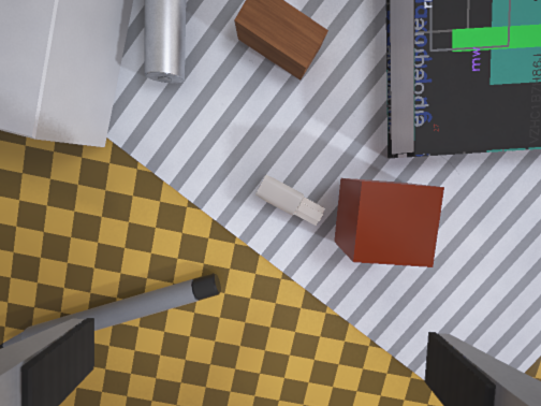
(1) Which is nearer in depth, the box at [58, 66] or the spot at pixel [116, 228]?
Solution: box at [58, 66]
(2) What distance separates the plug at [289, 200] from the camera, in cm? Number only.
Solution: 17.3
(3) From this vantage point, how far off is the battery at [164, 39], in cm? Number only.
Solution: 15.2
(4) What depth does the camera see the cube at [389, 221] at, in cm? Number only.
Solution: 14.6
(5) Assess if the block at [279, 33] is at a larger distance from the camera than the marker at [135, 306]. Reply YES or NO.
Solution: NO
(6) Measured from the camera, is the spot at pixel [221, 0] farther than the spot at pixel [297, 396]? Reply YES or NO.
Solution: NO
